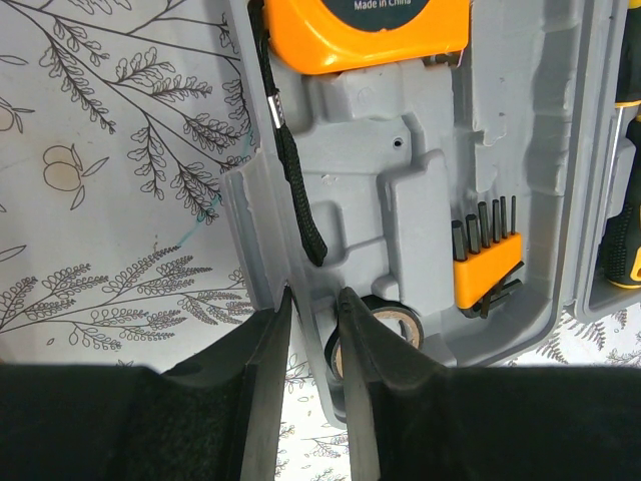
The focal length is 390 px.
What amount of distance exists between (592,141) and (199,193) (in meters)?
0.15

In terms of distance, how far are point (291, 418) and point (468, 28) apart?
6.67 inches

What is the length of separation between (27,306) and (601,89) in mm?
214

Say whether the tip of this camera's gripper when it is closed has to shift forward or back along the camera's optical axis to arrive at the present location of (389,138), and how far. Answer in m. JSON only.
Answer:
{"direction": "back", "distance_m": 0.018}

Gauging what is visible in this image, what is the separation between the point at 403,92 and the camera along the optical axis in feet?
0.40

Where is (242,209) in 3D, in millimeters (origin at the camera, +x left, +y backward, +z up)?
(23, -114, 10)

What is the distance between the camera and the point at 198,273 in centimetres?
14.0

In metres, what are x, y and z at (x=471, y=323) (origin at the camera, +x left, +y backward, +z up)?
(-0.071, -0.186, -0.037)

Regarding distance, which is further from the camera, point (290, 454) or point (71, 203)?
point (290, 454)

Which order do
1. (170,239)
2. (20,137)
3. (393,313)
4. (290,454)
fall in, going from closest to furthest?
1. (20,137)
2. (170,239)
3. (393,313)
4. (290,454)

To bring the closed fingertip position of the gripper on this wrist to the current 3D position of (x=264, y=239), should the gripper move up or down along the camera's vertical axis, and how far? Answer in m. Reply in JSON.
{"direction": "up", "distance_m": 0.020}

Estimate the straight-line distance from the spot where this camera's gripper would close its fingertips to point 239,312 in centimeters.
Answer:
2.9

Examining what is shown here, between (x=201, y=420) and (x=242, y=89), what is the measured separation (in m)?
0.10

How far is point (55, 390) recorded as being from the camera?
1.28 inches

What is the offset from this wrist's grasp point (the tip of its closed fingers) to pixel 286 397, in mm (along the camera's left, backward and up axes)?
(12, -26, -50)

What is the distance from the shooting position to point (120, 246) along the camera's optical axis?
127mm

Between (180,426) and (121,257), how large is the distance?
10.2 centimetres

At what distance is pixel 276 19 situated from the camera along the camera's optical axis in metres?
0.10

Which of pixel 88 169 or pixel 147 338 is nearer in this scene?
pixel 88 169

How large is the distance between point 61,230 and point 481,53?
0.14 m

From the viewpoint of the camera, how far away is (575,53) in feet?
0.47

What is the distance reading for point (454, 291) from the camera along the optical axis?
0.556 ft

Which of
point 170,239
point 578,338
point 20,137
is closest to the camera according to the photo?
point 20,137

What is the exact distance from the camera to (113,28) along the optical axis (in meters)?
0.11

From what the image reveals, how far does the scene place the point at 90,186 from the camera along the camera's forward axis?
4.64 inches

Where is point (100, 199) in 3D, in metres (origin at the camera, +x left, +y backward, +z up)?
(0.069, -0.120, 0.014)
